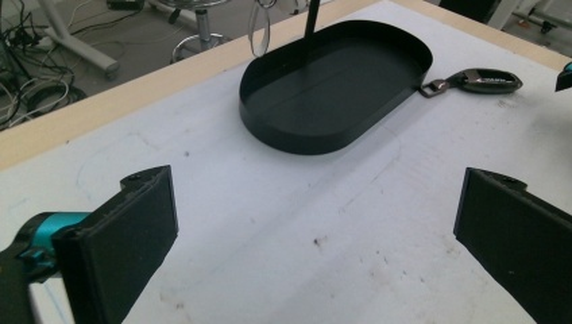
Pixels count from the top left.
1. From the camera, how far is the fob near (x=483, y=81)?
approximately 39.1cm
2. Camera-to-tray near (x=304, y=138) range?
approximately 28.4cm
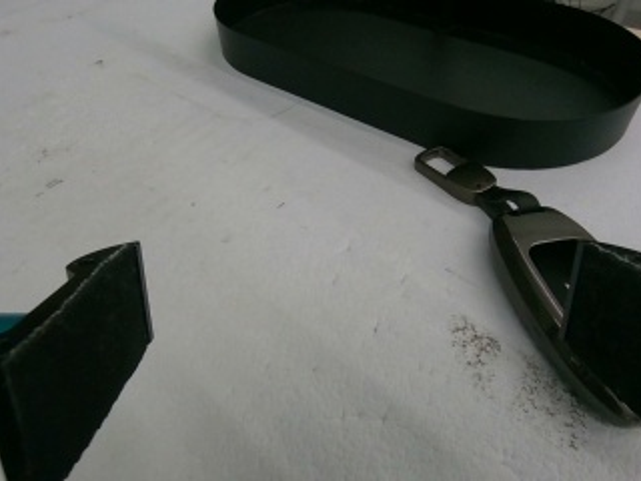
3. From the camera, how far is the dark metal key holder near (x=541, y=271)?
approximately 16.3cm
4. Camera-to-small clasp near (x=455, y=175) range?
approximately 21.5cm
